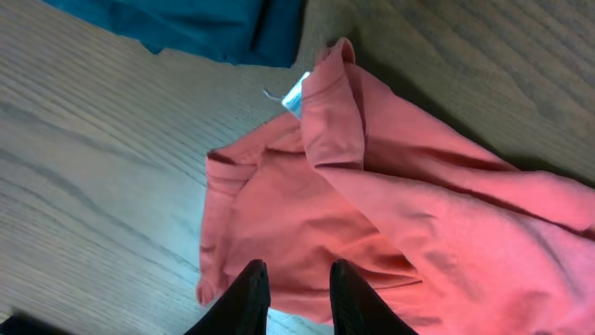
Query: How much should the hand move in the plane perpendicular to the gripper's axis to point right at the small white tag at (295, 93)? Answer in mm.
Result: 3 mm left, then 20 mm up
Query: Tell me whether the jaws would still fall short of the coral-red shirt at (419, 214) once pushed 200 mm along their axis. (Y/N)
Result: N
Query: How far forward of the tool tip is the small white tag at (295, 93), along the tool axis? Answer in mm.
Result: 169 mm
Query: Test item: indicate whether the coral-red shirt at (419, 214) is located left or right of the gripper.
Result: right
